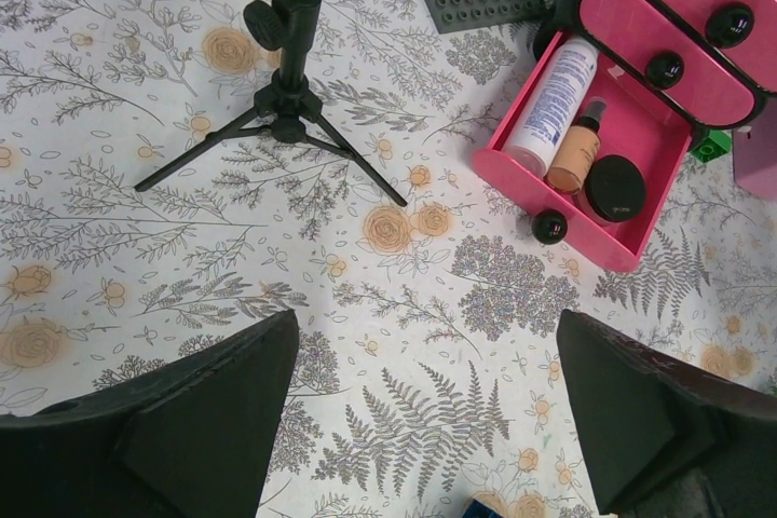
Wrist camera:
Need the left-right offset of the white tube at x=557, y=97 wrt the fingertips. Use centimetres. Best guess: 10.7 centimetres right.
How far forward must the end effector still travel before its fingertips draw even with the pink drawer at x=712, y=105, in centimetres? Approximately 29.2 centimetres.
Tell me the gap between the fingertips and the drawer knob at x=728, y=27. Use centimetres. roughly 33.6 centimetres
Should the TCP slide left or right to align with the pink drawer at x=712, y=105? Right, judging by the image.
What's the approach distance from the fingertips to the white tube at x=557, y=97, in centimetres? Around 28.0 centimetres to go.
